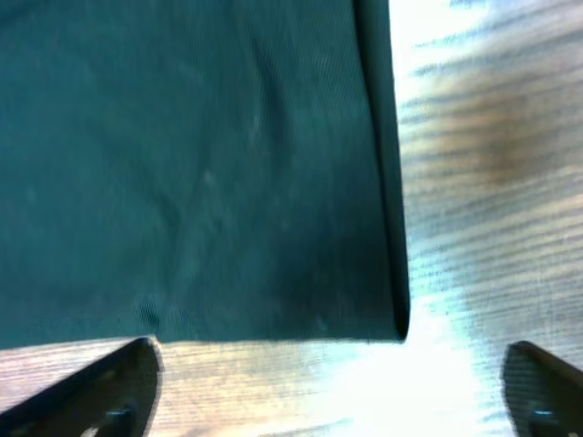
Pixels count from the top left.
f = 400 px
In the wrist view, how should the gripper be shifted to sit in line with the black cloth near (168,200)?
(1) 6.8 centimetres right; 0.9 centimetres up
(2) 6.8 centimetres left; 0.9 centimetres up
2
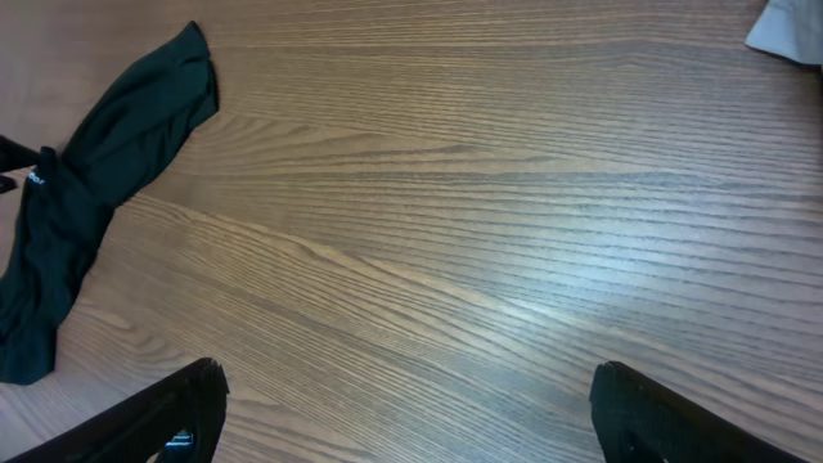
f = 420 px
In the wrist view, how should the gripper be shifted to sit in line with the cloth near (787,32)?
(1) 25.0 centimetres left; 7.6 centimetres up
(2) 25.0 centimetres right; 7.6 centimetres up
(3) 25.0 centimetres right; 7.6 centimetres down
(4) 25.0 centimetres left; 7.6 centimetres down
2
